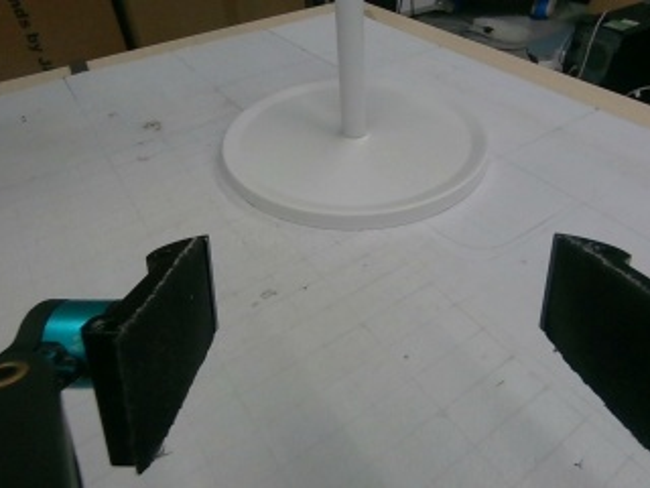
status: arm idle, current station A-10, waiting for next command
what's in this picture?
a robot gripper's two black fingers are open over a white tabletop, with a round white base and a pole standing in front of them.

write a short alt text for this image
open black gripper facing a round white stand on a white, faintly lined table.

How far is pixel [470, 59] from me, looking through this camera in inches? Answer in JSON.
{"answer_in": 18.8}

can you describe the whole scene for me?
two black gripper fingers, one with a shiny teal part behind it, reach in from the sides over a white surface marked with faint grid lines. a white disc-shaped base with a thin upright pole stands further back. beyond the table's pale edge there are cardboard boxes on the left and some dark equipment and clutter on the right.

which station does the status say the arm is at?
it's at station A-10.

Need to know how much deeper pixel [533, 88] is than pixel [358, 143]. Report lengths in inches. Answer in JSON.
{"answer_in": 3.1}

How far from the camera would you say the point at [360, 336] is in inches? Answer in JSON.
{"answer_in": 8.8}

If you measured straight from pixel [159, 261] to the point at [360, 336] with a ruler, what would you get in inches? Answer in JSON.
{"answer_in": 5.9}

